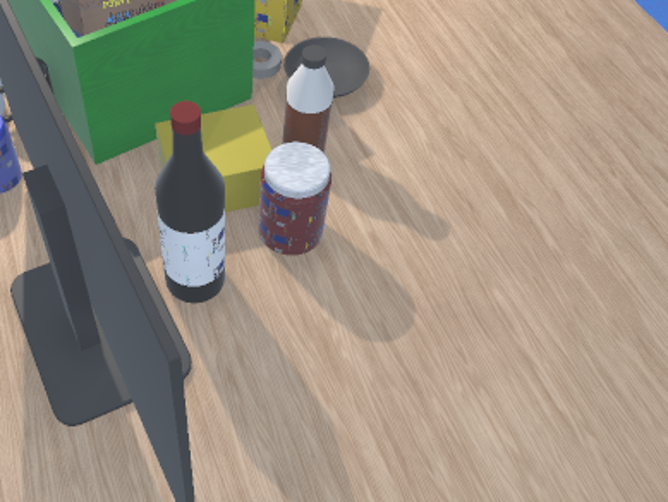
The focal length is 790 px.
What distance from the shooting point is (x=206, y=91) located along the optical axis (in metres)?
1.114

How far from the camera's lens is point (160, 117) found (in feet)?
3.589

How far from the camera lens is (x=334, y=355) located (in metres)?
0.963

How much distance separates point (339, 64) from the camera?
48.78 inches

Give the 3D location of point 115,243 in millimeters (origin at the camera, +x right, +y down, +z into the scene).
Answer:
(-138, -4, 493)

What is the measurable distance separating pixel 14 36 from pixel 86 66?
1.171 feet

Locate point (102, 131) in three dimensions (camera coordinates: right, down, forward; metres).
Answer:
(-0.313, -0.162, 1.042)

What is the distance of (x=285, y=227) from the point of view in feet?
3.215

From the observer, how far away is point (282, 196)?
3.080 ft

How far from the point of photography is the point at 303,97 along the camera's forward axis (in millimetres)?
1008

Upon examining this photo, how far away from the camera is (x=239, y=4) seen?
1.024m

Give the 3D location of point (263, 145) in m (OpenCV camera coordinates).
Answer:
(-0.091, -0.138, 1.033)

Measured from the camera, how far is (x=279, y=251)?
1026 millimetres
